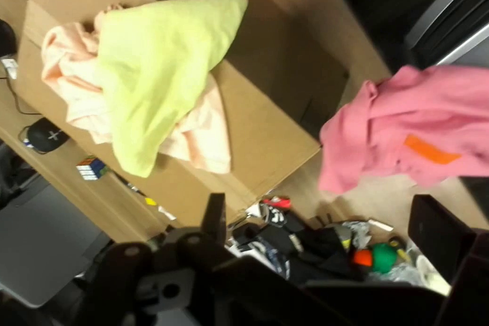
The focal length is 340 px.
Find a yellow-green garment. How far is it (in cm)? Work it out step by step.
Location: (165, 38)
Endpoints: (100, 32), (201, 93)
Size in pixels = √((201 − 100)² + (93 − 32)²) = 118 px
True size ≈ 14.5 cm
Distance = focal length × true size / size in pixels = 340 × 14.5 / 118 = 41.8 cm
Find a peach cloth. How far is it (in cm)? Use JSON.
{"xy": [197, 143], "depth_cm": 53.7}
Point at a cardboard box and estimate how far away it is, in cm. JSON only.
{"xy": [278, 75], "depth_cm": 51.1}
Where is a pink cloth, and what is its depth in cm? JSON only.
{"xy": [433, 125], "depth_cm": 28.8}
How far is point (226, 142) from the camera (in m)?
0.524
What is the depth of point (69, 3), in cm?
48.4
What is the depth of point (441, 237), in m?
0.135
